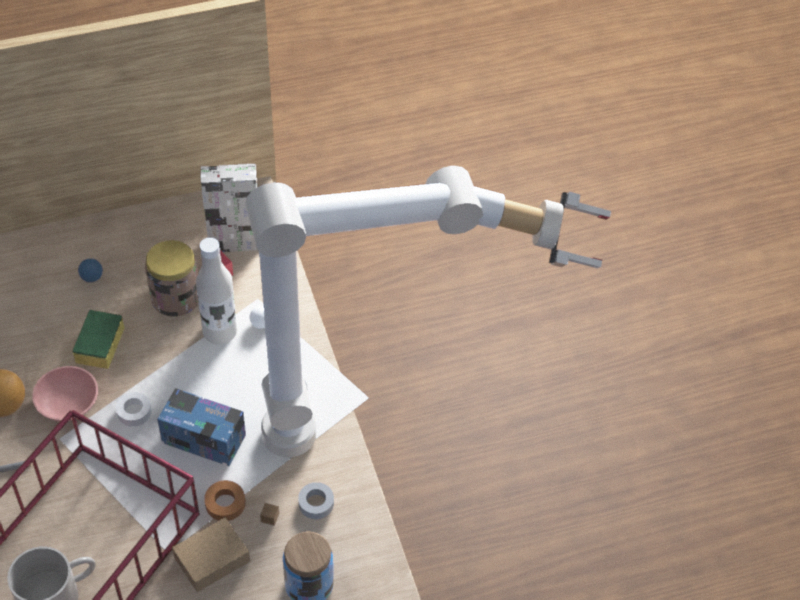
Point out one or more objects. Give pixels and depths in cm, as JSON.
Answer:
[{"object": "sponge", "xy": [98, 339], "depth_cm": 244.7}]

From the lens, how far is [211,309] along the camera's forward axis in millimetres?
2413

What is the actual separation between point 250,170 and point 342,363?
102.4 centimetres

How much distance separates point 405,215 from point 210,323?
1.748ft

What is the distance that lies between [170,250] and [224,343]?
0.18 m

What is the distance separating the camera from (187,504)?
2286mm

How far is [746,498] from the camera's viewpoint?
3236mm

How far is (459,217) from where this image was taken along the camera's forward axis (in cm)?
211.2

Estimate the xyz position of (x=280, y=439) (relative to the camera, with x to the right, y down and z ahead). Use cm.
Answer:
(-19.3, 22.5, 233.6)

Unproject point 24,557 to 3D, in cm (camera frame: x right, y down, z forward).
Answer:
(-55.9, 38.4, 215.9)

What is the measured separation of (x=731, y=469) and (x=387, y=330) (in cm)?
86.7

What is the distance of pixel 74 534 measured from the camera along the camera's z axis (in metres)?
2.26

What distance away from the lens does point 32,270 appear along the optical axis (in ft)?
8.47

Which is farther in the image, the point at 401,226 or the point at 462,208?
the point at 401,226

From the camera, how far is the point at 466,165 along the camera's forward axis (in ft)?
12.58

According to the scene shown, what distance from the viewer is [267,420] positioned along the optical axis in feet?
7.74

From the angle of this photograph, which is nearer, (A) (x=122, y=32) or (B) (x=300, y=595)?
(B) (x=300, y=595)

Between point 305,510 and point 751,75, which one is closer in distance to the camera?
point 305,510
